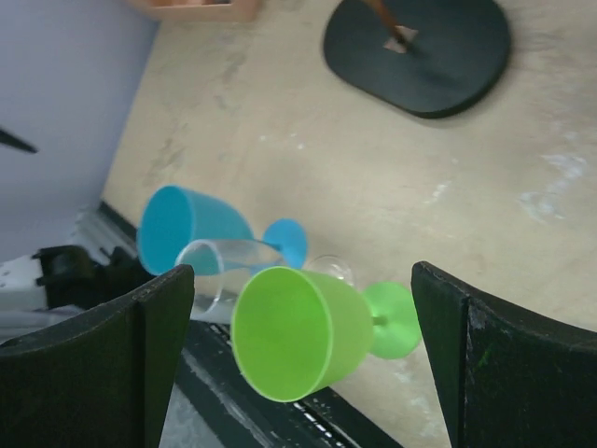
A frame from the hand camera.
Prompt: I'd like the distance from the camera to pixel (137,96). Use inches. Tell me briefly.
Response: The distance from the camera to pixel (137,96) is 29.5 in.

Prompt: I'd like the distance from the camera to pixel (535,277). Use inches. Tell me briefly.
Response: The distance from the camera to pixel (535,277) is 11.6 in.

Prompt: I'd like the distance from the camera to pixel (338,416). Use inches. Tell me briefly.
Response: The distance from the camera to pixel (338,416) is 15.0 in.

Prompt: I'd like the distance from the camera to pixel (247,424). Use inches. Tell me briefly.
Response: The distance from the camera to pixel (247,424) is 17.4 in.

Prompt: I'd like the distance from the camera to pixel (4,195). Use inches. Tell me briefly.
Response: The distance from the camera to pixel (4,195) is 27.3 in.

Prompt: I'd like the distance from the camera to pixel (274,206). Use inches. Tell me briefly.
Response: The distance from the camera to pixel (274,206) is 18.8 in.

